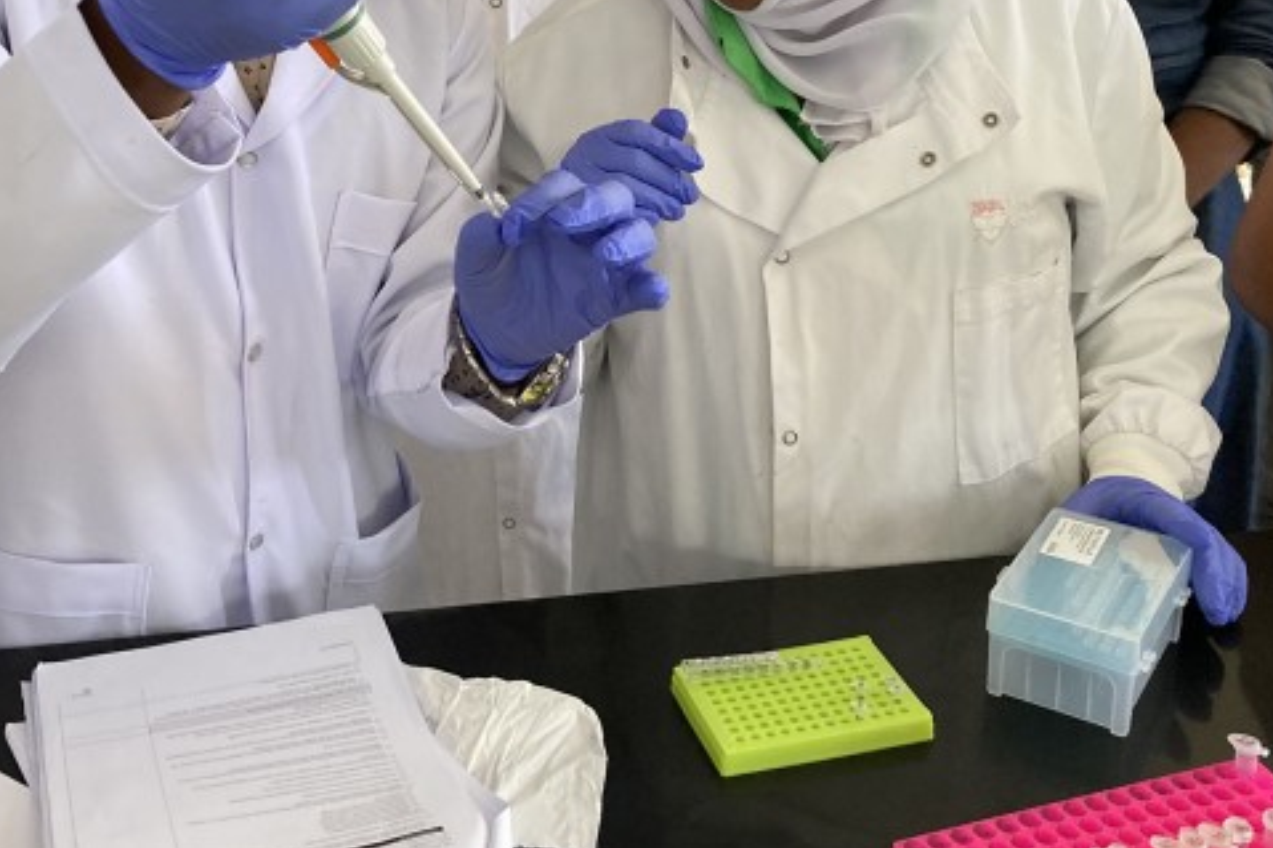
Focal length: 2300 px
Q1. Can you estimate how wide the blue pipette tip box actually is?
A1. The blue pipette tip box is roughly 8 centimeters across.

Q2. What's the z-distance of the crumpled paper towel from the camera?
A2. The camera's distance to the crumpled paper towel comes out to 105 centimeters.

